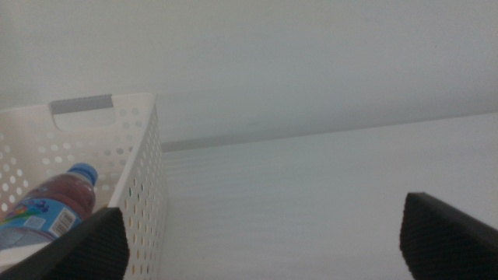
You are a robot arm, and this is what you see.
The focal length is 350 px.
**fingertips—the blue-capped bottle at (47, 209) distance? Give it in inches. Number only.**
9.7

